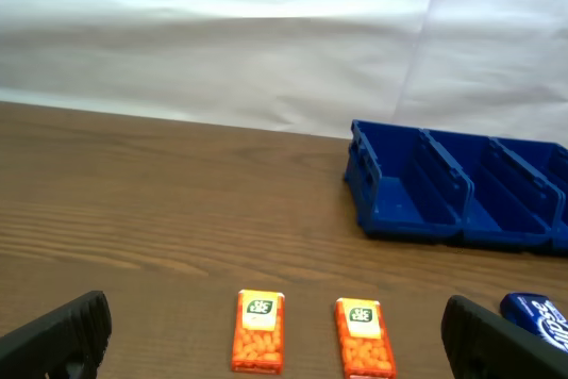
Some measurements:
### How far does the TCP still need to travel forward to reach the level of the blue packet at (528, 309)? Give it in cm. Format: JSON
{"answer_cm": 15.7}

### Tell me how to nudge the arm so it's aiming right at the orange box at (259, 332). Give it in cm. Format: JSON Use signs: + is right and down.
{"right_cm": -1.5, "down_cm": 14.0}

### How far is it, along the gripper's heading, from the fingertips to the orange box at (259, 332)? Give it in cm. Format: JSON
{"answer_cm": 11.3}

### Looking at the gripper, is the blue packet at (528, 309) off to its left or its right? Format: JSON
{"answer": "right"}

